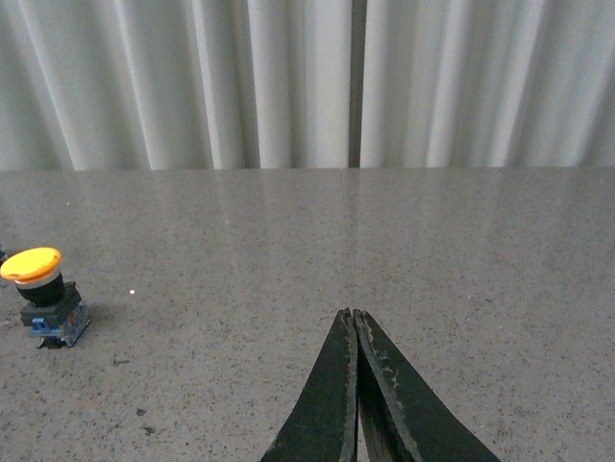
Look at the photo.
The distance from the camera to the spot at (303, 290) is 15.0 in.
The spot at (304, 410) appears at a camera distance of 2.5 in.
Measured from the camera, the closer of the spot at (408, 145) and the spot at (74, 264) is the spot at (74, 264).
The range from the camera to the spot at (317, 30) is 23.1 in.
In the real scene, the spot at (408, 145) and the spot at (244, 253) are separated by 15.7 in, point to point.
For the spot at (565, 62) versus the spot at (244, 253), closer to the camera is the spot at (244, 253).
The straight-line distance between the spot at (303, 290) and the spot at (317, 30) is 16.7 in.
